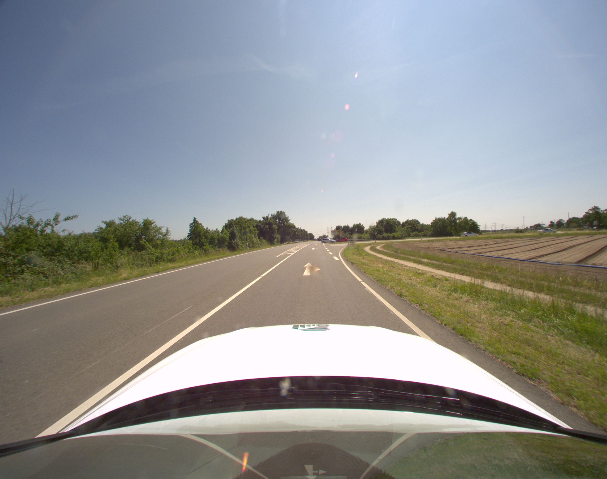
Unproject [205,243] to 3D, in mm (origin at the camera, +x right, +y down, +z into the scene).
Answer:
(-11793, 568, 26154)

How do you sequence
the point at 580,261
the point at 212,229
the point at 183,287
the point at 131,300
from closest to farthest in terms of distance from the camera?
the point at 131,300 → the point at 183,287 → the point at 580,261 → the point at 212,229

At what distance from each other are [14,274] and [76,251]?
292 cm

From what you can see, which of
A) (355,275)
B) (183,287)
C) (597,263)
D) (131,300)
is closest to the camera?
(131,300)

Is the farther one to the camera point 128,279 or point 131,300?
point 128,279

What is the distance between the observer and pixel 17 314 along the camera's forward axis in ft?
16.0

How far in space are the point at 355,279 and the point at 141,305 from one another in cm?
642

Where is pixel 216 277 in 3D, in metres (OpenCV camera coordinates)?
(-3.62, 1.57, 9.05)

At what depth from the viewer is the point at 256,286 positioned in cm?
729

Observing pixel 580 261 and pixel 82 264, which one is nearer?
pixel 82 264

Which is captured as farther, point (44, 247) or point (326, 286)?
point (44, 247)

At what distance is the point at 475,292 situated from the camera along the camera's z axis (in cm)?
583

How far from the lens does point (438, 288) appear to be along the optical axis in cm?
681

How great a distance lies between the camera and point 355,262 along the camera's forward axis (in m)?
14.0

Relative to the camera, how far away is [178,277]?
9271 mm

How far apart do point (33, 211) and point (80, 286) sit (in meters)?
6.59

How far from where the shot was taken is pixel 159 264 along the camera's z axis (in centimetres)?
1545

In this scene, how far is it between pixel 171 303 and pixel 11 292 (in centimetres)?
655

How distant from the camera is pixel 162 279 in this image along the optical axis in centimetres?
897

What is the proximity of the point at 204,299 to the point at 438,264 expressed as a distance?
36.3ft

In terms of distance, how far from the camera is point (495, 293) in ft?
18.0

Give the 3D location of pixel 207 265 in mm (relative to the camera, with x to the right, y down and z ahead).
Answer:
(-6085, 1635, 13809)

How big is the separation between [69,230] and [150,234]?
15.3 m
